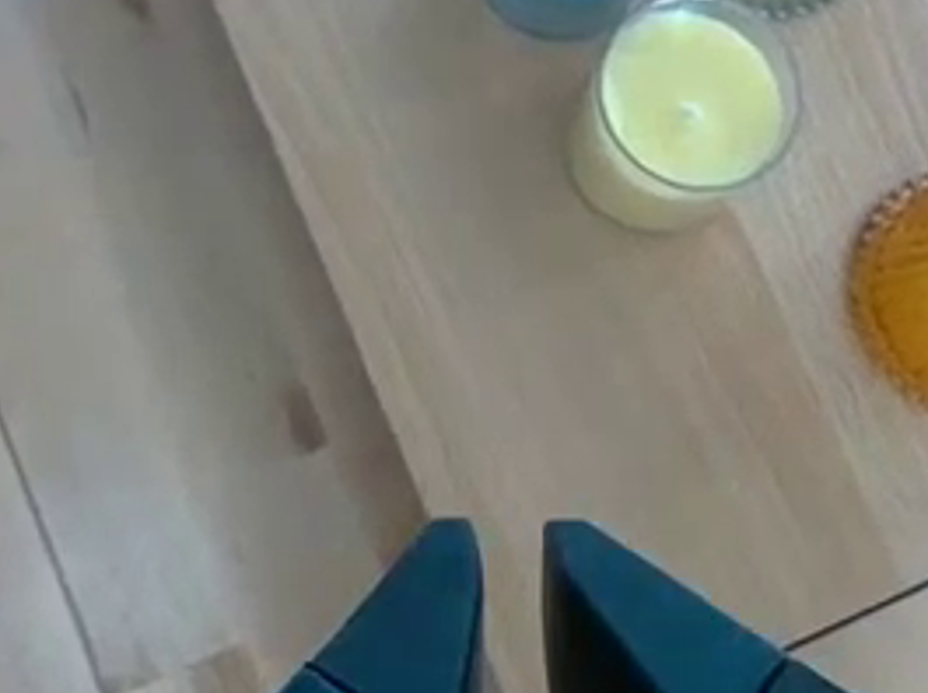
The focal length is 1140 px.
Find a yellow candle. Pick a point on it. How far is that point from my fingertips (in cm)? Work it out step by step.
Where the fingertips would meet: pixel (535, 579), depth ≈ 10.9 cm
Yellow candle: pixel (691, 96), depth ≈ 27.9 cm
Forward = object depth - fingertip depth = 27.9 - 10.9 = 17.0 cm
Right of the fingertips ≈ 5.5 cm
Down from the fingertips ≈ -8.9 cm
Straight-line distance = √(forward² + right² + down²) = √(17.0² + 5.5² + (-8.9)²) = 20.0 cm
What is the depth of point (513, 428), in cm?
29.9
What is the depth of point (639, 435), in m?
0.302
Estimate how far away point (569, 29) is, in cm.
31.0
